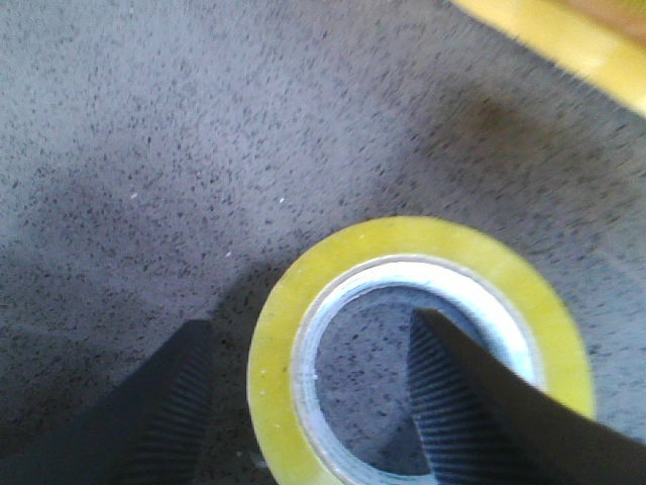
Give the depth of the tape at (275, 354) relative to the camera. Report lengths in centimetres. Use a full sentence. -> From the viewpoint of this photo, the tape at (275, 354) is 18.4 cm away.
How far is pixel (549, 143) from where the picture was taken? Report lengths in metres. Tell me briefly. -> Pixel (549, 143) has a depth from the camera of 0.240 m.
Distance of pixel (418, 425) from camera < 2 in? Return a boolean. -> False
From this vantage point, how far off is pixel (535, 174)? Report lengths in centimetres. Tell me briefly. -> Pixel (535, 174) lies at roughly 23.7 cm from the camera.
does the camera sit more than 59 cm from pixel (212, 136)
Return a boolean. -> False
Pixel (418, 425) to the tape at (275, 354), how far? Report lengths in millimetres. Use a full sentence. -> The 3D distance between pixel (418, 425) and the tape at (275, 354) comes to 84 mm.
